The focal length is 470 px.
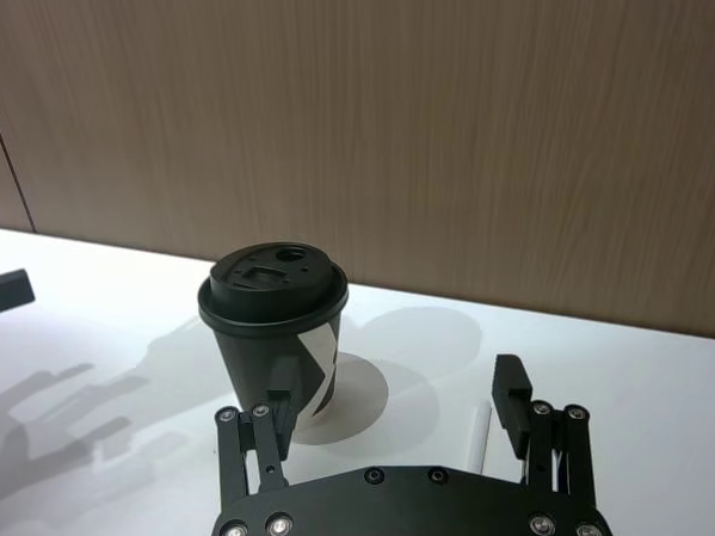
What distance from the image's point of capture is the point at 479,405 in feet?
1.073

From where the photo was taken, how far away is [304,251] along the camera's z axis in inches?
12.03

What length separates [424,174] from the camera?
404 mm

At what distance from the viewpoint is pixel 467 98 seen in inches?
14.32

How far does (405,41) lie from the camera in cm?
35.9

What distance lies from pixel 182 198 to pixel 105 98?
0.399 ft

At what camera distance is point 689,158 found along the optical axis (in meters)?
0.332

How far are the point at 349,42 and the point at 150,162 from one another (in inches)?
9.93

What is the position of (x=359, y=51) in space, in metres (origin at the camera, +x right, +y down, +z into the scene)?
(0.002, -0.172, 0.374)

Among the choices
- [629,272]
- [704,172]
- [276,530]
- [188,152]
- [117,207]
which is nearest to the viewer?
[276,530]

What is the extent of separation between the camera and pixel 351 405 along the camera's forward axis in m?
0.331

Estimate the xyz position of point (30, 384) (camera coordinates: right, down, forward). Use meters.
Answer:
(-0.246, 0.088, 0.355)

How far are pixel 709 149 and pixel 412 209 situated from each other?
0.735 feet

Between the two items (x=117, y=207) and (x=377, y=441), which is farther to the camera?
(x=117, y=207)

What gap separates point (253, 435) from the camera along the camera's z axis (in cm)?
14.4

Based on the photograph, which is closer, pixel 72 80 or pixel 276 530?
pixel 276 530

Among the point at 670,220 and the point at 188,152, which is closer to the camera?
the point at 670,220

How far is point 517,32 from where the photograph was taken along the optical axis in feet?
1.089

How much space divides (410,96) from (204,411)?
28.5cm

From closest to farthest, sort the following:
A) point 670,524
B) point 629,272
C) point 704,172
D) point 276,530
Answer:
point 276,530
point 670,524
point 704,172
point 629,272

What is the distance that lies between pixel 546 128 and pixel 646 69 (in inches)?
2.86

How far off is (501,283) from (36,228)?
0.575m

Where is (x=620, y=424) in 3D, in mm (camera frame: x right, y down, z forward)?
(174, 104, 306)
